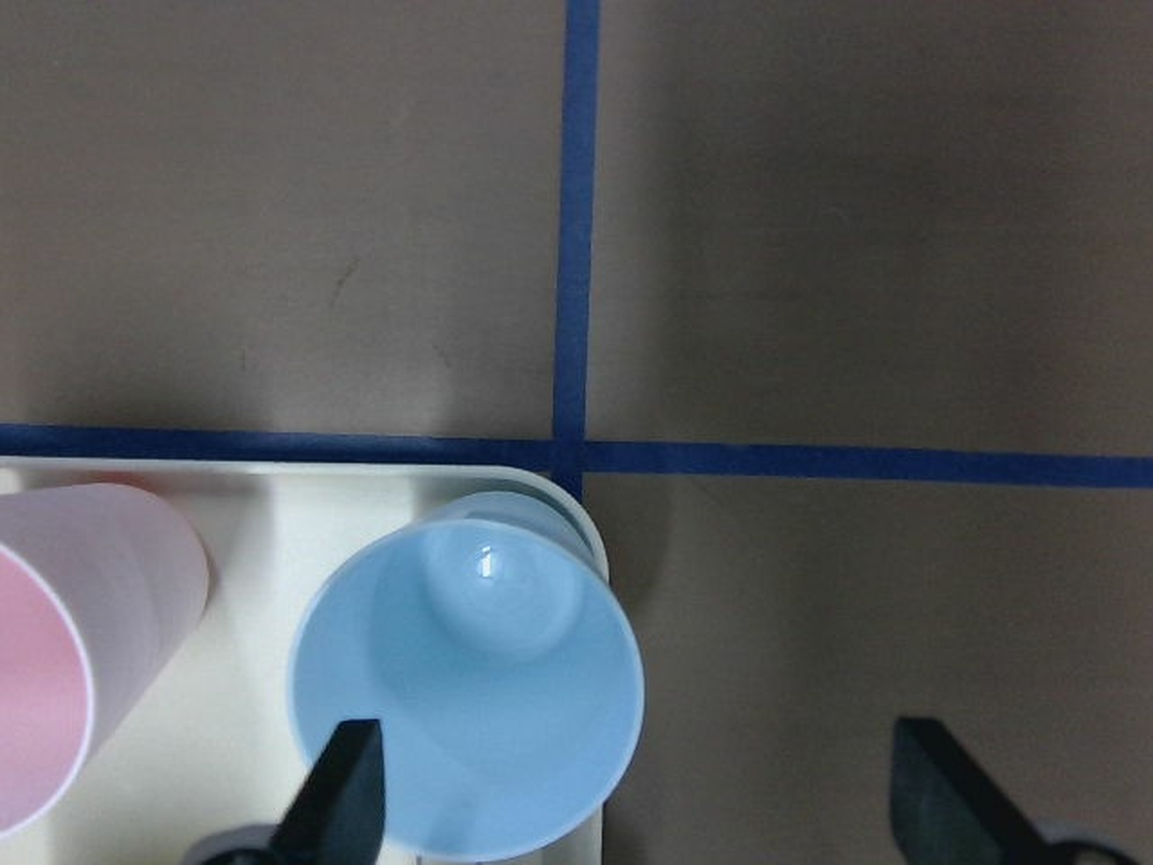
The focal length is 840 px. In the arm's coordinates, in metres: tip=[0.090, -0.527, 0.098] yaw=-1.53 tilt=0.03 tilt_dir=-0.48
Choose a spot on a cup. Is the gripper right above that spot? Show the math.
Cup: at (101, 566)
Spot straight below the gripper: (635, 680)
Error right in the picture ≈ -0.126 m
Error up in the picture ≈ 0.025 m
Picture right, in the arm's axes = (cos(yaw), sin(yaw)) = (cos(-1.53), sin(-1.53)) = (0.041, -0.999)
Picture up, in the arm's axes = (-sin(yaw), cos(yaw)) = (0.999, 0.041)
Move = error right · picture right + error up · picture up = -0.126 · (0.041, -0.999) + 0.025 · (0.999, 0.041) = (0.020, 0.127) m
Goal = tip + move = (0.090, -0.527) + (0.020, 0.127) = (0.110, -0.400) m
Length of the move = √(0.020² + 0.127²) = 0.129 m
Lined up (within 0.02 m)? 0.129 ≥ 0.02, so no
